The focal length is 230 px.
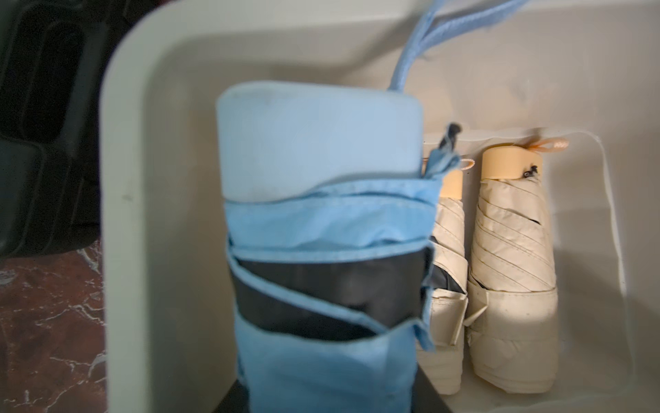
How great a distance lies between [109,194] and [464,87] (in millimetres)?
138

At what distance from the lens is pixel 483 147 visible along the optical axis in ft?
0.606

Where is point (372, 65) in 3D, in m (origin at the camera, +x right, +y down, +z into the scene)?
(0.016, -0.048, 0.084)

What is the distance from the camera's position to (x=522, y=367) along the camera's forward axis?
158 millimetres

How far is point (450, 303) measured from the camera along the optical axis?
0.166m

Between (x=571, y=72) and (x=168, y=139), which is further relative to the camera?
(x=571, y=72)

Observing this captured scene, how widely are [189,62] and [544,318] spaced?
0.242 m

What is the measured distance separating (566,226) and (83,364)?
431mm

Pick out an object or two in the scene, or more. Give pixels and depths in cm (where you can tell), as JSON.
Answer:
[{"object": "box wall", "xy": [150, 214], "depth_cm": 6.9}, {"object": "light blue folded umbrella", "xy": [321, 221]}]

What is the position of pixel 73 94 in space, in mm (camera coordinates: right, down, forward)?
(-186, -76, 167)

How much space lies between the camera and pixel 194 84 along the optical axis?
0.255ft

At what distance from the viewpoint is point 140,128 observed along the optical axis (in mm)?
67

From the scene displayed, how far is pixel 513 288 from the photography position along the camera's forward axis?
16.1 cm

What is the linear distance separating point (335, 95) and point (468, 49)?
2.52 inches

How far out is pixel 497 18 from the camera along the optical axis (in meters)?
0.070

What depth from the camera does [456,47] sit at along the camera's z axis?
3.15 inches

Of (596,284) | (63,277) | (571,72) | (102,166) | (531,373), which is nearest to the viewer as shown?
(102,166)

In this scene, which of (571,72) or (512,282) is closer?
(571,72)
